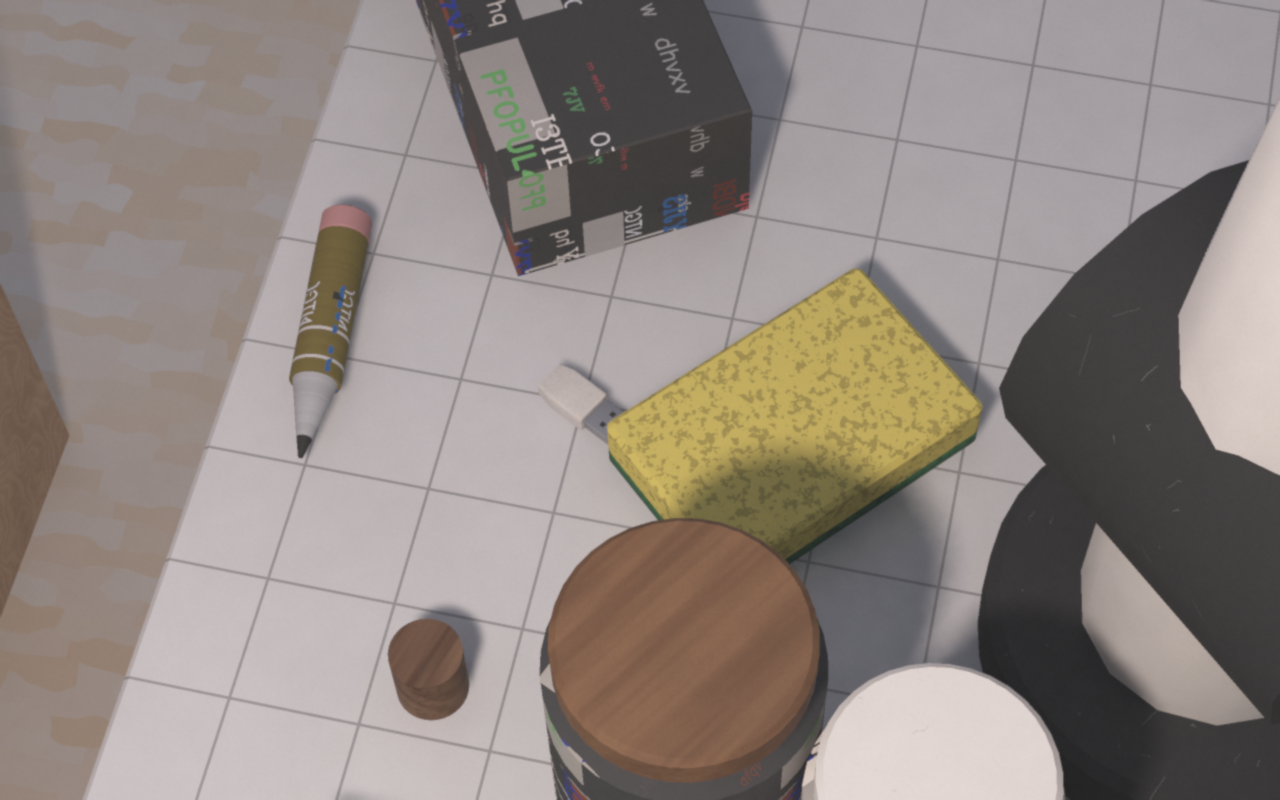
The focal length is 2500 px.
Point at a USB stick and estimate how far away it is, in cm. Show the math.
Position in the image: (578, 400)
Endpoints: (547, 377), (608, 422)
Size in the image = √((608 − 547)² + (422 − 377)²) = 76 px
Actual size ≈ 2.8 cm
Depth = focal length × actual size ÷ size in the image = 2500 × 2.8 ÷ 76 = 92.1 cm
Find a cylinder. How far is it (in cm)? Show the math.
Position in the image: (428, 669)
Endpoints: (416, 620), (441, 718)
Size in the image = √((441 − 416)² + (718 − 620)²) = 101 px
Actual size ≈ 3.5 cm
Depth = focal length × actual size ÷ size in the image = 2500 × 3.5 ÷ 101 = 86.6 cm
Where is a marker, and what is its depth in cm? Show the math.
Position in the image: (328, 316)
Endpoints: (299, 326), (350, 336)
Size in the image = √((350 − 299)² + (336 − 326)²) = 52 px
Actual size ≈ 1.8 cm
Depth = focal length × actual size ÷ size in the image = 2500 × 1.8 ÷ 52 = 86.5 cm
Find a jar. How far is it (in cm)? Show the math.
Position in the image: (683, 669)
Endpoints: (540, 658), (827, 658)
Size in the image = 827 − 540 = 287 px
Actual size ≈ 8.1 cm
Depth = focal length × actual size ÷ size in the image = 2500 × 8.1 ÷ 287 = 70.6 cm
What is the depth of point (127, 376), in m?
1.654
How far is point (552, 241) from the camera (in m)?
0.904
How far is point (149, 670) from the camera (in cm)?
84.4
